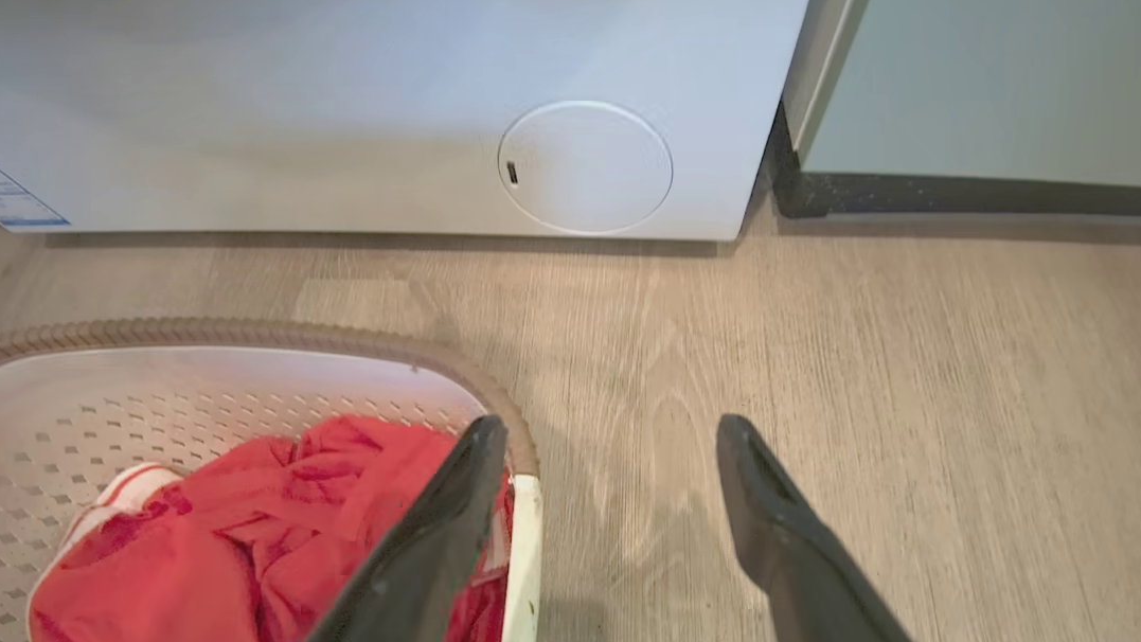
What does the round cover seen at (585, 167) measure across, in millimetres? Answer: Best guess: 107 millimetres.
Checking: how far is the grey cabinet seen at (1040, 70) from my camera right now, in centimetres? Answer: Its depth is about 26.7 centimetres.
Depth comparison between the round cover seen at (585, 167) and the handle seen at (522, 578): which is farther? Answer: The round cover is the more distant one.
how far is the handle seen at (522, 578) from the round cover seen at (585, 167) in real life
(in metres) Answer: Around 0.244 metres, point to point.
